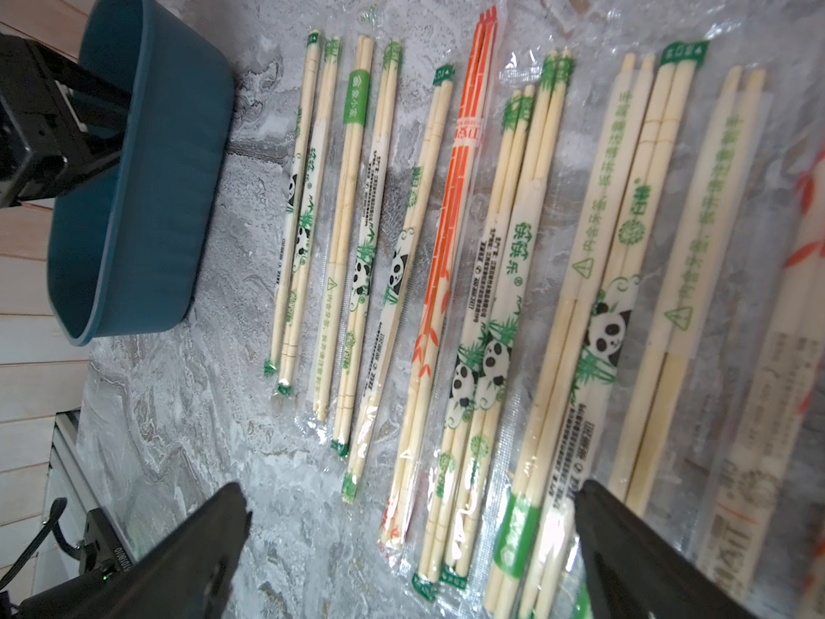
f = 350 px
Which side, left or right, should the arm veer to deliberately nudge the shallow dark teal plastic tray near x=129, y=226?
left
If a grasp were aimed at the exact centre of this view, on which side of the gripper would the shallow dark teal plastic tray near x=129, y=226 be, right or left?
left
